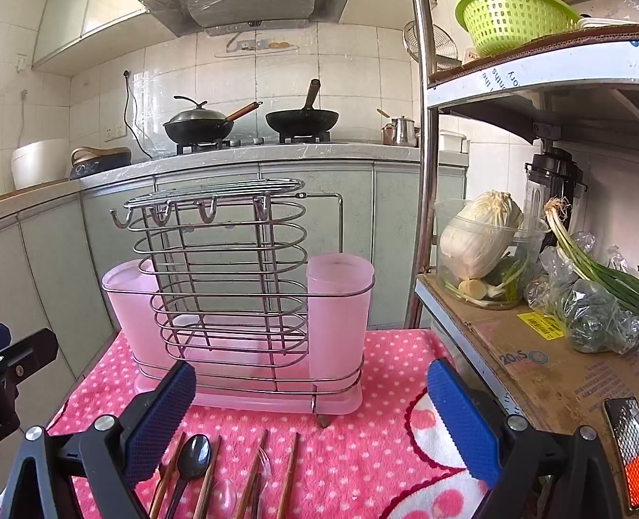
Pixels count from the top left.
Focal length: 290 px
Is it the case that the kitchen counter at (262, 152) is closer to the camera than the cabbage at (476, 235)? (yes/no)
No
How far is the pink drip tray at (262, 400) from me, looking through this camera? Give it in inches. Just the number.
10.6
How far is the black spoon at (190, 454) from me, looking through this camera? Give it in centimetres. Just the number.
21.7
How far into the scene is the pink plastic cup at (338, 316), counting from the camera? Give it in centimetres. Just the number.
23.6
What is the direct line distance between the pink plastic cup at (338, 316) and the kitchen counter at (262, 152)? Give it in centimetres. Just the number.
82.3
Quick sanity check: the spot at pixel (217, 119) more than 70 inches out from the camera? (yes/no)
No
